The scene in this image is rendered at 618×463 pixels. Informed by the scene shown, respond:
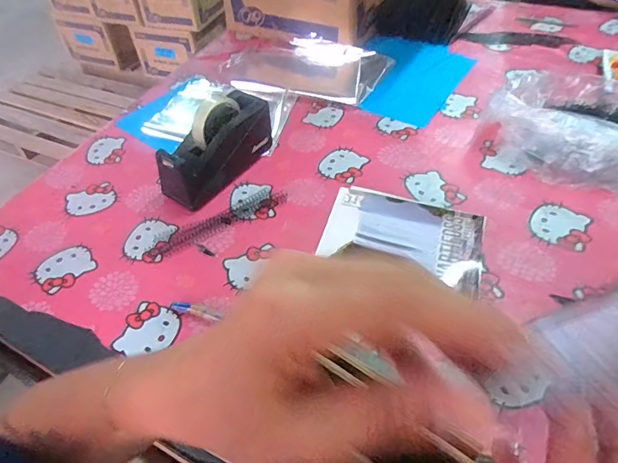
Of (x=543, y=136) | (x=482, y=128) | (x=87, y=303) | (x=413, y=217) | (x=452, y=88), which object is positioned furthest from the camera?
(x=452, y=88)

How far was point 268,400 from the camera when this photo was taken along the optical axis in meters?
0.148

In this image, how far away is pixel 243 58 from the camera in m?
1.044

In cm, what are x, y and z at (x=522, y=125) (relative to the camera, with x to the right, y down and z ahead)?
(32.5, -16.5, 71.2)

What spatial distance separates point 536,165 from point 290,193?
15.21 inches

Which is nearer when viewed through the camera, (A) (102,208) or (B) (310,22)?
(A) (102,208)

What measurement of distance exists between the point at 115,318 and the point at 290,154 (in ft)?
1.307

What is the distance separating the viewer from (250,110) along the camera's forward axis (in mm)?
685

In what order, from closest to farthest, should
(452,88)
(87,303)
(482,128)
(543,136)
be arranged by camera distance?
1. (87,303)
2. (543,136)
3. (482,128)
4. (452,88)

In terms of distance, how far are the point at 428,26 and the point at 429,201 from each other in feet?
1.882

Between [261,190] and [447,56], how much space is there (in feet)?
1.852

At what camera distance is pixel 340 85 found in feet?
3.292

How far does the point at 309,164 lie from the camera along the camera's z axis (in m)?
0.741

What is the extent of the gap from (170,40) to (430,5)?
1755 mm

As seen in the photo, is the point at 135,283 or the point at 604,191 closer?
the point at 135,283

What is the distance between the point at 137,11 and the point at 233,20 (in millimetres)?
1707

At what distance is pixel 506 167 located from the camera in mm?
734

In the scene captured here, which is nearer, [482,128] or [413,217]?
[413,217]

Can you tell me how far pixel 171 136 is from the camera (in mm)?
841

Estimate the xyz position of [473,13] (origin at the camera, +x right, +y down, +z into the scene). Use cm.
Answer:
(39.0, -52.8, 108.9)

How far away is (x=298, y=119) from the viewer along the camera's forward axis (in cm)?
82.5

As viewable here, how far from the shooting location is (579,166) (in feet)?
2.255

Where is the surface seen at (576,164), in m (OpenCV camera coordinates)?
(0.388, -0.100, 0.687)
